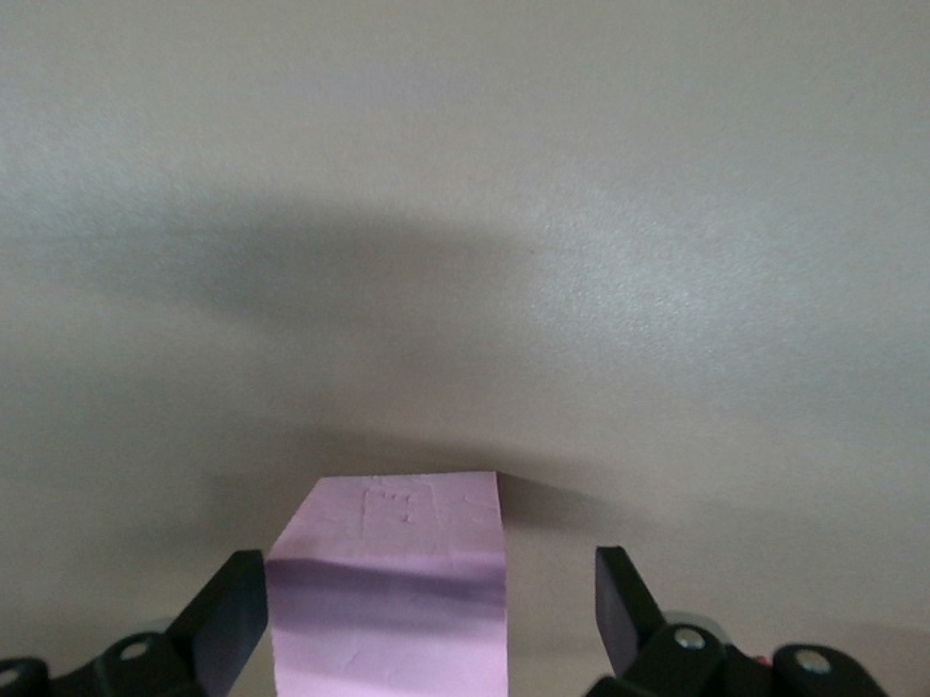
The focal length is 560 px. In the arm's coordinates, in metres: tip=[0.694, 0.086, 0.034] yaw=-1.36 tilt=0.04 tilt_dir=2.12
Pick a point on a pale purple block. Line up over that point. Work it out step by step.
Pale purple block: at (385, 565)
Spot straight below the gripper: (431, 555)
Error right in the picture ≈ -0.010 m
Error up in the picture ≈ 0.008 m
Picture right, in the arm's axes = (cos(yaw), sin(yaw)) = (cos(-1.36), sin(-1.36)) = (0.209, -0.978)
Picture up, in the arm's axes = (-sin(yaw), cos(yaw)) = (0.978, 0.209)
Move = error right × picture right + error up × picture up = -0.010 × (0.209, -0.978) + 0.008 × (0.978, 0.209) = (0.006, 0.011) m
Goal = tip + move = (0.694, 0.086) + (0.006, 0.011) = (0.700, 0.097) m
Length of the move = √(0.006² + 0.011²) = 0.013 m
Lined up to begin with (within 0.02 m)? 0.013 < 0.02, so yes
